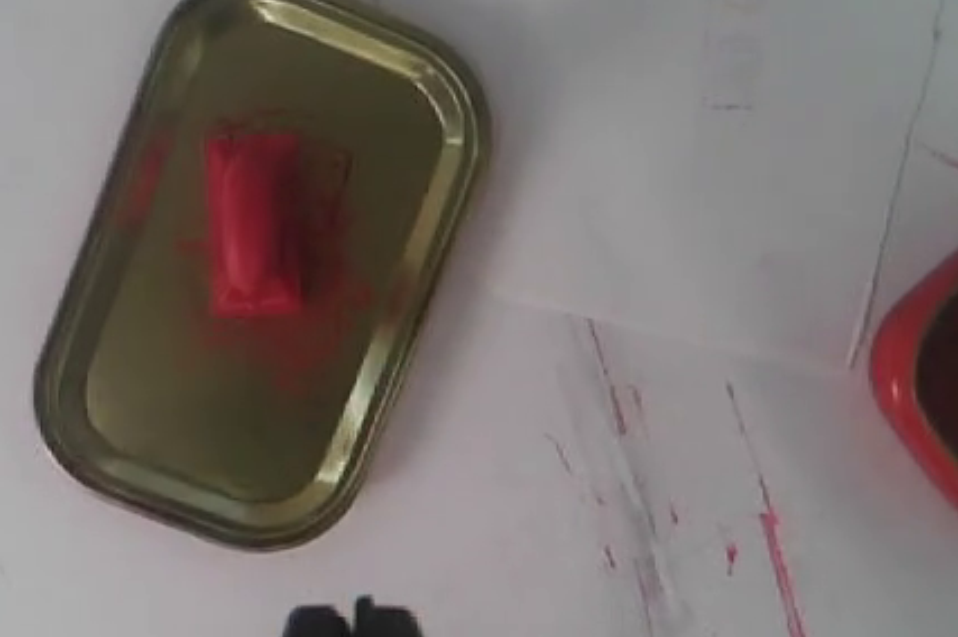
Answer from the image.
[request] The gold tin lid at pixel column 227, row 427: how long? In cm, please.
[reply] 13.6 cm.
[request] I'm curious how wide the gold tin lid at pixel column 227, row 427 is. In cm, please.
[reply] 8.5 cm.
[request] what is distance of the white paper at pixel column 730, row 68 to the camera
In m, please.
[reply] 0.284 m.
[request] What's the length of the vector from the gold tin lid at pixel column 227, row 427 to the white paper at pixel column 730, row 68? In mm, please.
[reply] 157 mm.
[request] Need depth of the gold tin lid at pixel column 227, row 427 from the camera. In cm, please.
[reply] 28.1 cm.
